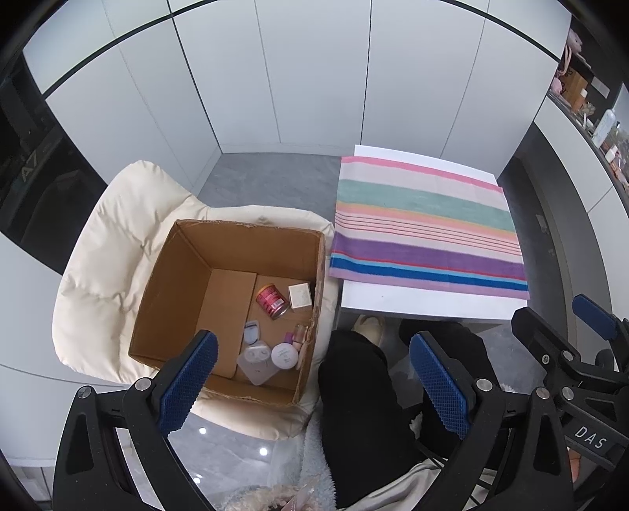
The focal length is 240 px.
Measured from the camera, the white round jar at pixel x=284, y=356 is 0.47 metres away.
Measured from the camera, the small cream carton at pixel x=301, y=296 is 0.51 metres away.
Measured from the camera, the red can at pixel x=271, y=301 is 0.51 metres away.
Measured from the camera, the grey floor strip at pixel x=267, y=181 is 1.27 metres away.
Measured from the camera, the open cardboard box at pixel x=185, y=283 is 0.48 metres away.
Measured from the camera, the spot at pixel x=123, y=342 is 0.39 metres away.
The range from the camera to the cream padded chair at pixel x=106, y=252 is 0.38 metres.
